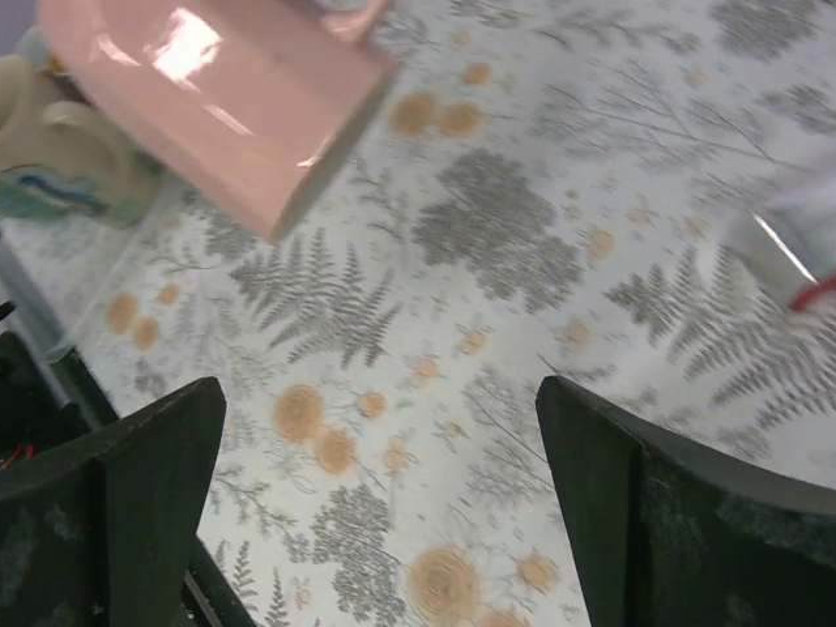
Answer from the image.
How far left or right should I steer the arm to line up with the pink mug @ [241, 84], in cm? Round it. Left 4 centimetres
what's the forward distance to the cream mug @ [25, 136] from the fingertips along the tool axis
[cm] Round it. 29 centimetres
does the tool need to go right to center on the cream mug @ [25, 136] No
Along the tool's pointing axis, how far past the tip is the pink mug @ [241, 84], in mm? 86 millimetres
